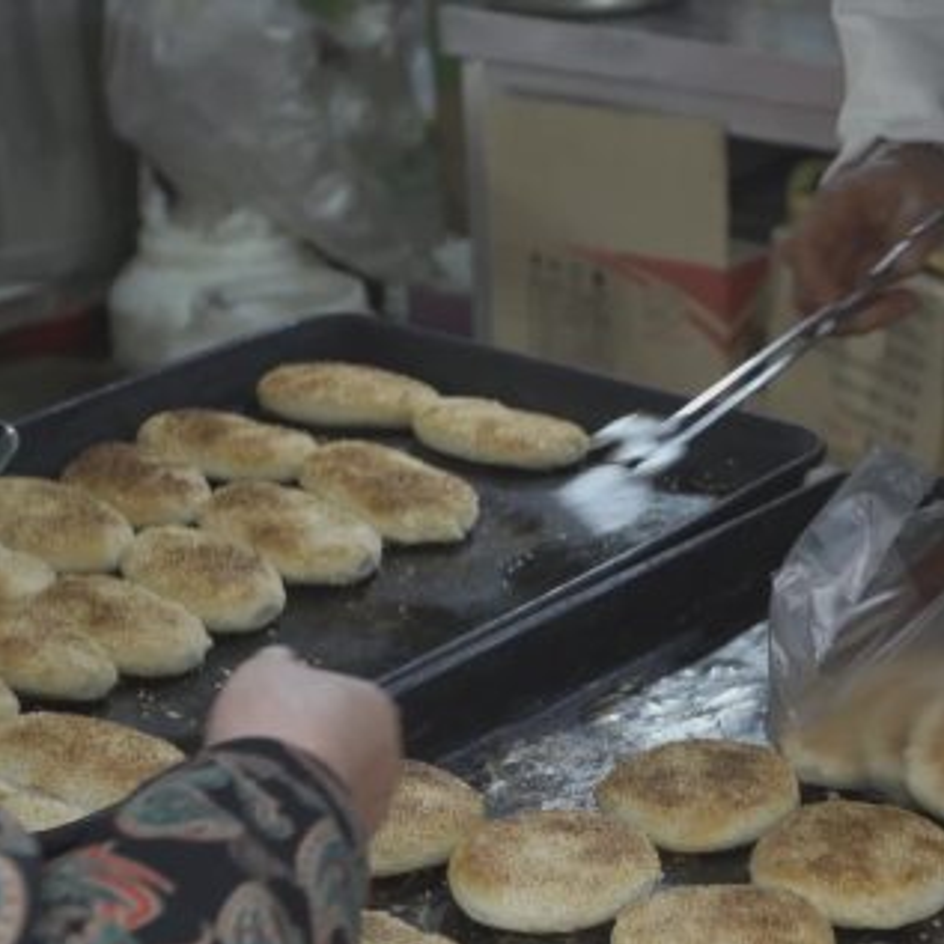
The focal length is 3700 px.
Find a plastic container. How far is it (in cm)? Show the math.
Position in the image: (215, 284)
Endpoints: (108, 299), (355, 278)
Size in pixels = sqrt((355 - 108)^2 + (299 - 278)^2) = 248 px
Physical size: about 18.1 cm
Distance = focal length * physical size / size in pixels = 3700 * 18.1 / 248 = 270.0 cm
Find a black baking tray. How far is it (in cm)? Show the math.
Position in the image: (427, 573)
Endpoints: (10, 472), (820, 460)
Size in pixels = sqrt((820 - 10)^2 + (472 - 460)^2) = 810 px
Physical size: about 40.4 cm
Distance = focal length * physical size / size in pixels = 3700 * 40.4 / 810 = 184.5 cm
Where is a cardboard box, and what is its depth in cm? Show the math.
Position in the image: (617, 242)
Endpoints: (492, 99), (725, 370)
Size in pixels = sqrt((725 - 492)^2 + (370 - 99)^2) = 357 px
Physical size: about 25.0 cm
Distance = focal length * physical size / size in pixels = 3700 * 25.0 / 357 = 259.1 cm
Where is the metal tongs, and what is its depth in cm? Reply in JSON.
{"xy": [751, 373], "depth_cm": 180.2}
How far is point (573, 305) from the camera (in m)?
2.64
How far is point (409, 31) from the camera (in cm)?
279.6
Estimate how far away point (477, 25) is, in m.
2.57
